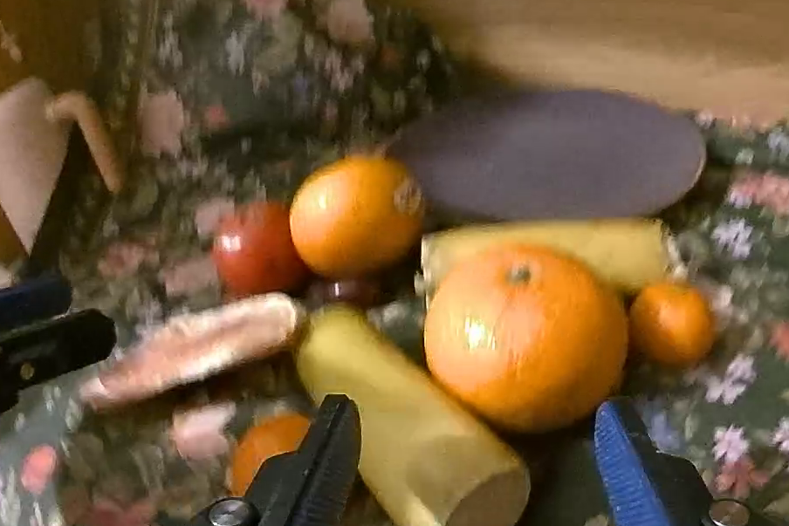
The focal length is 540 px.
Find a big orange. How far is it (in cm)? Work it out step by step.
Position in the image: (356, 215)
Edges: (294, 241), (419, 191)
Apparent size = sqrt((419 - 294)**2 + (241 - 191)**2) = 135 px
Real size ~ 6.1 cm
Depth = focal length * real size / apparent size = 540 * 6.1 / 135 = 24.4 cm
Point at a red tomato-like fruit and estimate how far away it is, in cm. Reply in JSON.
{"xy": [254, 254], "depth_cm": 24.2}
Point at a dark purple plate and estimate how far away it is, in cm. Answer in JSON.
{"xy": [535, 155], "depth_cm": 33.6}
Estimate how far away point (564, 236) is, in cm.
21.7
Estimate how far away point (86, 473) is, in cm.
17.0
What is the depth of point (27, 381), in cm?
12.3
